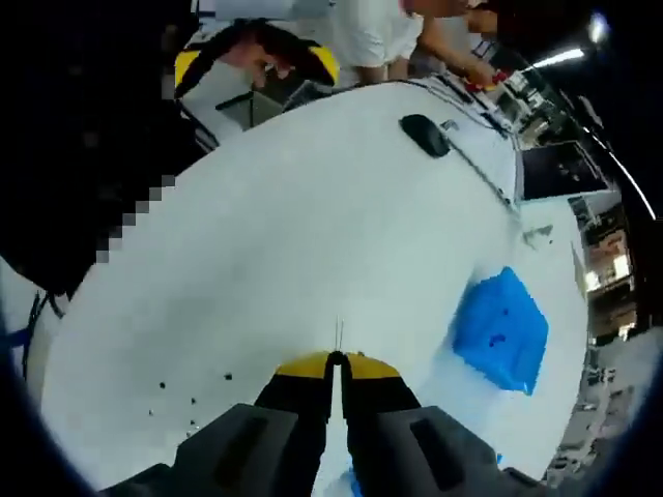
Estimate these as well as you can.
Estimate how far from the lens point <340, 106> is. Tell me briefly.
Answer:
0.304 m from the camera.
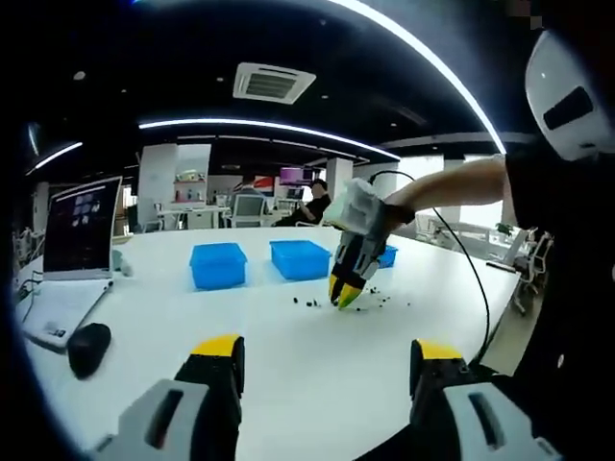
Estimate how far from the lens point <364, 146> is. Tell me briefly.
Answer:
4.137 m from the camera.
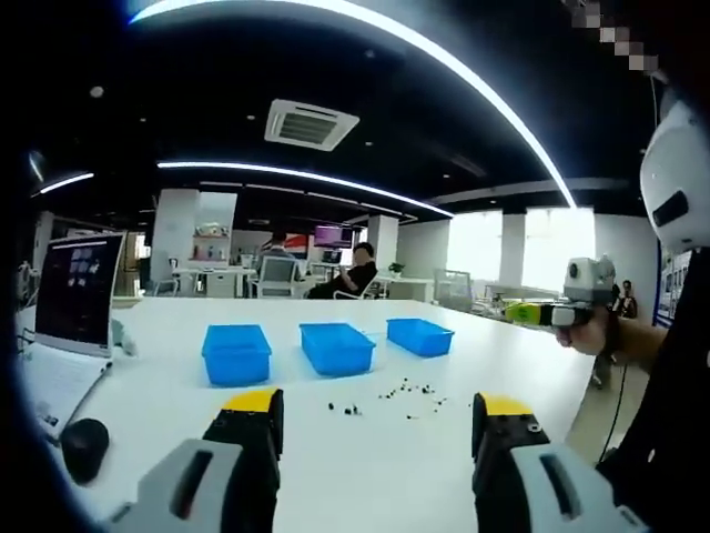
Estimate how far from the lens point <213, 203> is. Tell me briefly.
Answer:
3.240 m from the camera.
